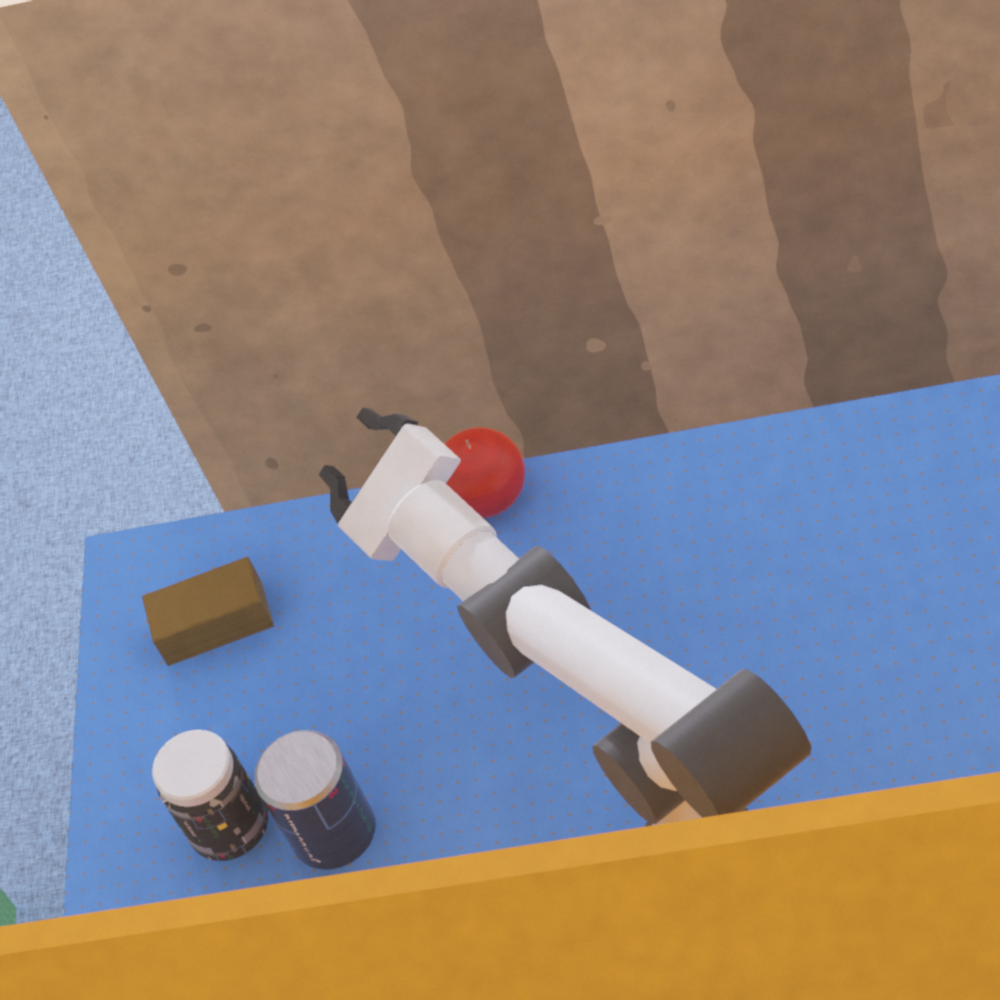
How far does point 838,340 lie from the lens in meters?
2.913

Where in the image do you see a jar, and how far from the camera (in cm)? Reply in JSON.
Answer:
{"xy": [210, 795], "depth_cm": 223.8}

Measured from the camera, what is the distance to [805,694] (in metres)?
2.281

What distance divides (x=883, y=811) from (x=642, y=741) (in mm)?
399

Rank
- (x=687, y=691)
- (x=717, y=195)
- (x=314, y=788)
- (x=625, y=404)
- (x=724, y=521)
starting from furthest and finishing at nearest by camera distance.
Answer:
1. (x=625, y=404)
2. (x=717, y=195)
3. (x=724, y=521)
4. (x=314, y=788)
5. (x=687, y=691)

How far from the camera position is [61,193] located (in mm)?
2682

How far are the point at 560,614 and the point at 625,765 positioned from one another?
0.157 meters

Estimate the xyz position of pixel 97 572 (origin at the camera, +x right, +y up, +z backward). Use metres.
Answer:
(-0.369, -0.066, -2.530)

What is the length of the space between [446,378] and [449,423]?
0.077m

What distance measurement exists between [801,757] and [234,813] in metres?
0.580

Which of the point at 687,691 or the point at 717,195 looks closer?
the point at 687,691

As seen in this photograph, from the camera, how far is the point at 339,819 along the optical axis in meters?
2.235

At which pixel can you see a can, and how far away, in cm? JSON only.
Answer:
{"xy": [315, 799], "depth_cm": 220.3}

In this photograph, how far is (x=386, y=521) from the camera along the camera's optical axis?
7.551 ft

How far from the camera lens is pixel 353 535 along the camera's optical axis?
7.606 feet

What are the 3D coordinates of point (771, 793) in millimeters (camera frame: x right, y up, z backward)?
(220, -237, -2235)

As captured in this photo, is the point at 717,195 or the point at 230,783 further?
the point at 717,195

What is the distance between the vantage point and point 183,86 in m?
2.574

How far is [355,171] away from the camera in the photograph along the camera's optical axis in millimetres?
2675
